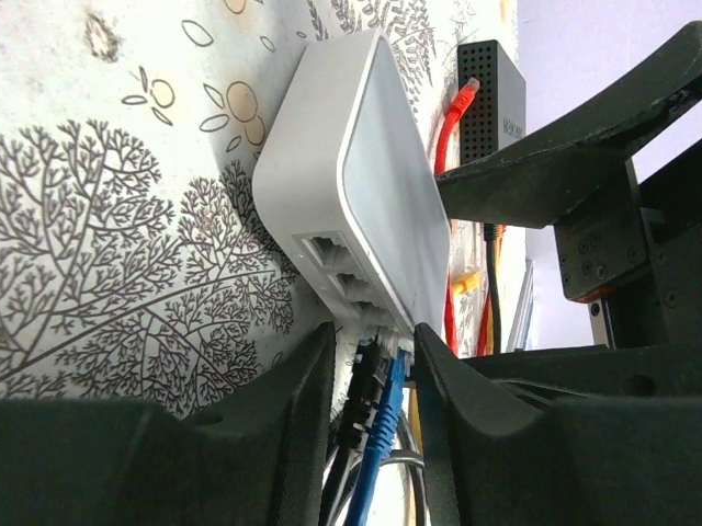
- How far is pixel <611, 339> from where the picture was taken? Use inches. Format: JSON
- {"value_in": 7.3}
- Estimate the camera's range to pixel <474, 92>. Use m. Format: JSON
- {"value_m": 0.287}
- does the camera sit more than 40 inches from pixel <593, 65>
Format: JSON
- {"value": false}
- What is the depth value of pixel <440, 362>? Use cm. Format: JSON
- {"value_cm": 10.5}
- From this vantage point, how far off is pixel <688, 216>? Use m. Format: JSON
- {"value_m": 0.164}
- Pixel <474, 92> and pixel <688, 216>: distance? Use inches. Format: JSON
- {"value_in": 6.2}
